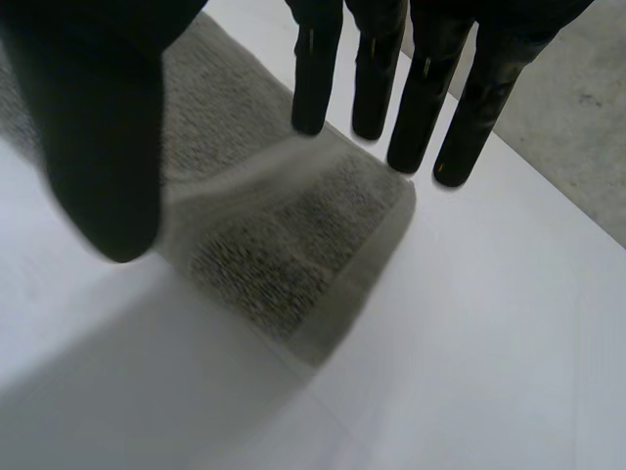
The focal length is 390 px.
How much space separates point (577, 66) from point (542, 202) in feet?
0.604

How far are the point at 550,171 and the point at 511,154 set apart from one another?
7.0 centimetres

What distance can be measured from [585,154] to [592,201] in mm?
71

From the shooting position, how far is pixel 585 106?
20.12 inches

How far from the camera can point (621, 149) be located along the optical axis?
50.9cm

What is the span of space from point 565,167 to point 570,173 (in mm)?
11

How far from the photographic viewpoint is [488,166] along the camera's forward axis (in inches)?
18.57

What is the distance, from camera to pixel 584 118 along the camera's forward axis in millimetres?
518

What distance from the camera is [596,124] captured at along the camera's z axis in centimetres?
51.3

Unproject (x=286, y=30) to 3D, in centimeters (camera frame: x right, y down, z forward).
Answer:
(-2.5, -21.8, 41.5)

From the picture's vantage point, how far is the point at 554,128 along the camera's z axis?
54.0cm

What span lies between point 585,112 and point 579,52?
77 millimetres

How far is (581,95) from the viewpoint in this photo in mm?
509

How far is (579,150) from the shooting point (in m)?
0.534

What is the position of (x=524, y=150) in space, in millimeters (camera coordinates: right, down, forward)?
(321, -121, 570)

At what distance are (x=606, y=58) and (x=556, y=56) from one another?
0.055 meters

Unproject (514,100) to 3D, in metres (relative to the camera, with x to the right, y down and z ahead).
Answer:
(0.296, -0.189, 0.550)

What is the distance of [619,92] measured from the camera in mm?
487
